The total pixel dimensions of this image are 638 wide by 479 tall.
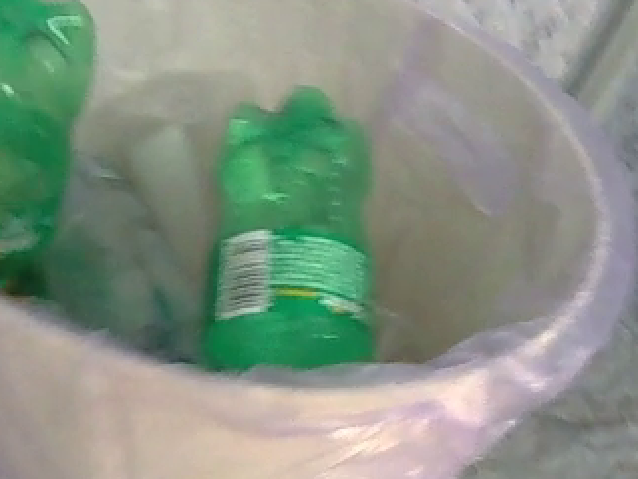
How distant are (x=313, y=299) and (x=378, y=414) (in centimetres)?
7.6

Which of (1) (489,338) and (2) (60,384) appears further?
(1) (489,338)

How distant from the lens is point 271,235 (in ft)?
0.86

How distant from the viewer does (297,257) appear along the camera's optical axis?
0.846 ft

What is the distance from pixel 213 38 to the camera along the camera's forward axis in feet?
1.28

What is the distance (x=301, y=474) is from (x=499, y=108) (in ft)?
0.66

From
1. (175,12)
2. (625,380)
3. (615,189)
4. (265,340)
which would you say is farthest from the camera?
(625,380)

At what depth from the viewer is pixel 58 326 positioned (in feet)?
0.55

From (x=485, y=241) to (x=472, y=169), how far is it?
0.106 feet

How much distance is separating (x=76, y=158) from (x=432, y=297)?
0.19 meters

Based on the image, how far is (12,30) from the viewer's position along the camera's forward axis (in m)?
0.25

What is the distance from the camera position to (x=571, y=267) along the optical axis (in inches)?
9.87

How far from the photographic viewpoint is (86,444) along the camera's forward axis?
17.5 cm

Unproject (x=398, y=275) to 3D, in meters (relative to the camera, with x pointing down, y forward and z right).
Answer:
(0.018, 0.392, 0.038)

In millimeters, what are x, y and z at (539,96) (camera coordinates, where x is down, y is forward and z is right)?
(-56, 318, 85)

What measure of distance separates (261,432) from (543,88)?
207mm

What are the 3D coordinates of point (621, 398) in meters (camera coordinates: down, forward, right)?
(0.130, 0.655, 0.244)

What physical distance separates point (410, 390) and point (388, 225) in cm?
21.7

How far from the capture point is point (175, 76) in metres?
0.40

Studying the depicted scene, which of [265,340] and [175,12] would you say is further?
[175,12]

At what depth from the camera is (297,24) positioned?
15.06 inches

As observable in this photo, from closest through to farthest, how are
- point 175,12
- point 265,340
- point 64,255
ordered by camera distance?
point 265,340, point 64,255, point 175,12

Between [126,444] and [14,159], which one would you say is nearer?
[126,444]
